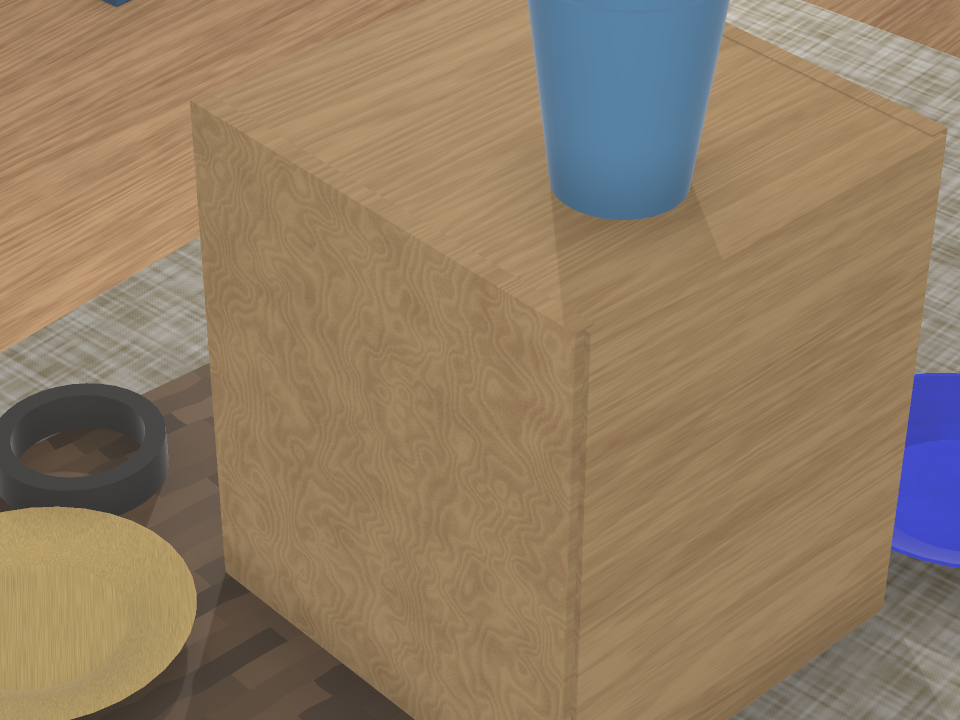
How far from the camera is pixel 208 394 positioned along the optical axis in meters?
1.465

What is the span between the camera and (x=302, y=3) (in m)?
3.216

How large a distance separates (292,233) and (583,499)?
19.4 centimetres

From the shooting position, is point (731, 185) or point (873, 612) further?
point (873, 612)

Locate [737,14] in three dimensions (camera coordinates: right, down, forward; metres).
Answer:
(0.194, -0.261, 1.854)

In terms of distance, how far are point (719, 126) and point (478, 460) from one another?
0.195 meters

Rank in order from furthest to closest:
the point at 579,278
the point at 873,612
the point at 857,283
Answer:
the point at 873,612 > the point at 857,283 > the point at 579,278

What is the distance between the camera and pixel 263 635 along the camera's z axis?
1294 millimetres

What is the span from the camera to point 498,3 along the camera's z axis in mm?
1242

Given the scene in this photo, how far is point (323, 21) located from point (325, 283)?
6.831 feet

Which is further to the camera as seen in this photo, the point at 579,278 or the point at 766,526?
the point at 766,526

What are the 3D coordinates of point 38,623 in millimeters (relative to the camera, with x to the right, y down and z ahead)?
(-233, 139, 1295)

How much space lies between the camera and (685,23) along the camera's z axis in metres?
1.014

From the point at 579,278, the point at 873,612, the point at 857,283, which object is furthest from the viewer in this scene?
the point at 873,612

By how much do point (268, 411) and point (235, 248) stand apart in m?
0.091

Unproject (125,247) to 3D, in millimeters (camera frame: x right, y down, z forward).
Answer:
(-397, -126, 2747)

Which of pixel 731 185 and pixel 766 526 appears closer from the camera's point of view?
pixel 731 185

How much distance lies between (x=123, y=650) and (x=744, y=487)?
34.5cm

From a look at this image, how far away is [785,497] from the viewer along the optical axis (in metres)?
1.185

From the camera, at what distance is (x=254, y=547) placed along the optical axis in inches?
51.10

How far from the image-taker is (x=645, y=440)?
3.527 feet

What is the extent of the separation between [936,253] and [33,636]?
648mm

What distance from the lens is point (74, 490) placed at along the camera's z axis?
1.353 m
